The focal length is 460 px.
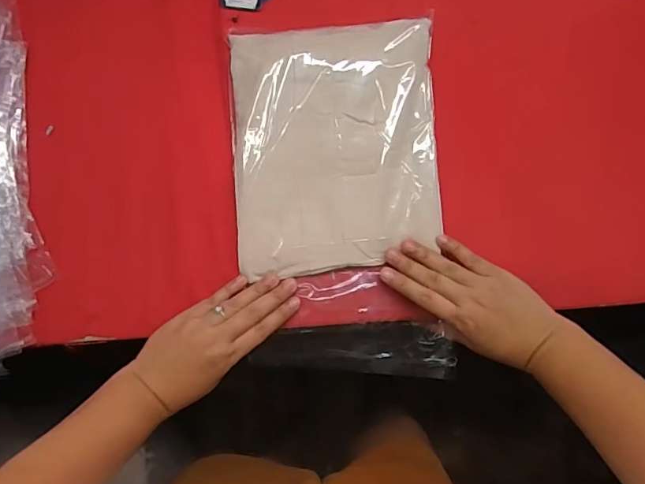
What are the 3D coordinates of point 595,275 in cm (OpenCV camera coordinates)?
(36.5, 4.5, 62.2)

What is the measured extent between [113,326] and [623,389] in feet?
1.55

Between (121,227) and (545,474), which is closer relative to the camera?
(121,227)

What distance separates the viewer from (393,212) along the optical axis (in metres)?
0.48

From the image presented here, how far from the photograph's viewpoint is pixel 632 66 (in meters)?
0.57

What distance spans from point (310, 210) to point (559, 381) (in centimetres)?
28.1

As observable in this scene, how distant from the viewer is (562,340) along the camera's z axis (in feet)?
1.40

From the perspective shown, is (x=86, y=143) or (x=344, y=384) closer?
(x=86, y=143)

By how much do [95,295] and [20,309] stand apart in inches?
2.83

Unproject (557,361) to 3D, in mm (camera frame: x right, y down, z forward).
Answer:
(212, 108, 418)

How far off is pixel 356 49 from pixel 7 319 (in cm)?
44.6

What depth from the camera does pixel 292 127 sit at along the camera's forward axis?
18.60 inches

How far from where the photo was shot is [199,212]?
48.4 centimetres

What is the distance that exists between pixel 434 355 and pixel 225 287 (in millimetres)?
232

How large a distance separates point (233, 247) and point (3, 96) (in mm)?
290

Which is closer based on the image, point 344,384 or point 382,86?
point 382,86

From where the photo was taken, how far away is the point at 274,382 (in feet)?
4.11

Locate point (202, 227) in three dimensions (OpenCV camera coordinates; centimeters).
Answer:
(-12.8, -1.6, 48.1)

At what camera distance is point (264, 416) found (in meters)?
1.24

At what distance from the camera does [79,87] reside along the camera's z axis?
1.601ft

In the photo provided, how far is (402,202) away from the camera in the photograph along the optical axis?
48.4 centimetres
